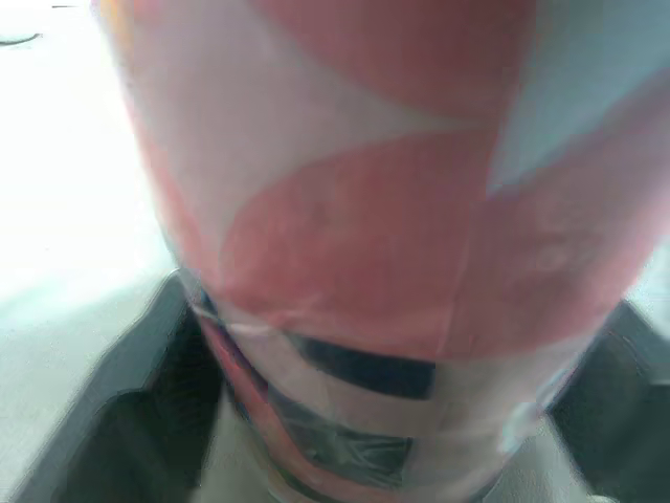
Q1. For this image, determine the depth of the point at (142, 388). (Unit: metres)
A1. Roughly 0.057m.

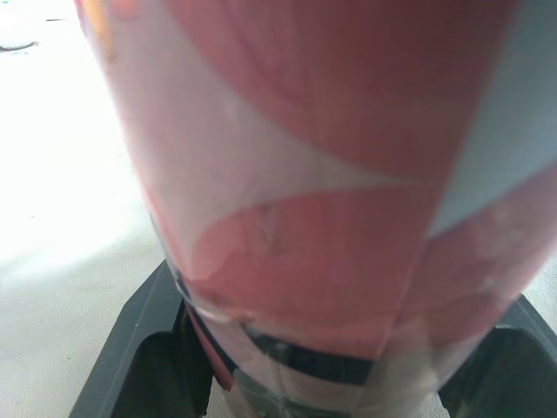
Q2. For this image, determine the depth of the point at (190, 186). (Unit: metres)
A2. Roughly 0.064m.

